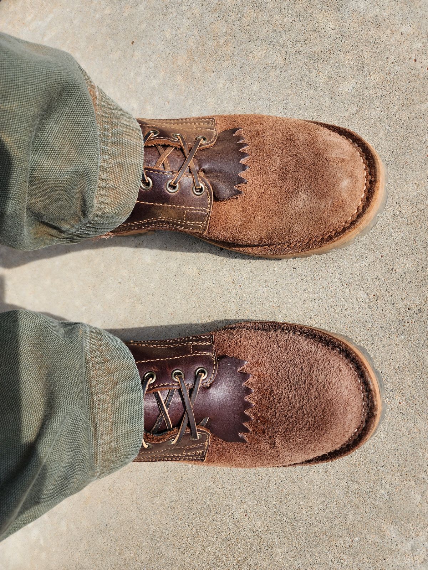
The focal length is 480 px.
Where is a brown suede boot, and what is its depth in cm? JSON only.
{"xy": [258, 183], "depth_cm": 38.9}
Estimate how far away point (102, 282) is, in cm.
47.2
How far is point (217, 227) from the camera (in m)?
0.401
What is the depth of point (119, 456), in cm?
31.9
